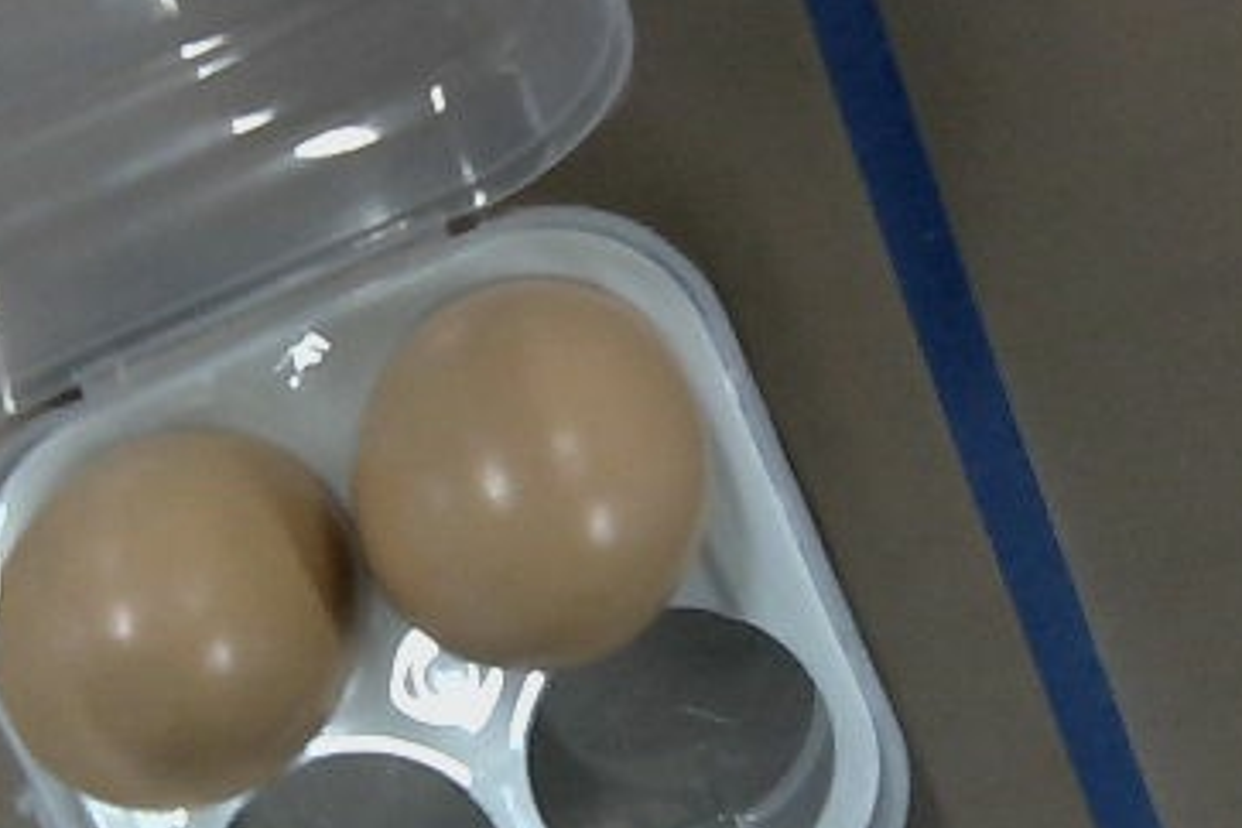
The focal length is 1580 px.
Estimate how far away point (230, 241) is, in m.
0.219
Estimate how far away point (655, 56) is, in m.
0.223
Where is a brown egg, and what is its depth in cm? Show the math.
Location: (172, 610)
Opposite edges: (172, 432), (172, 805)
Apparent size = 805 - 432 = 373 px
Real size ≈ 4.1 cm
Depth = focal length × real size / apparent size = 1580 × 4.1 / 373 = 17.4 cm
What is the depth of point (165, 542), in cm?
16.6
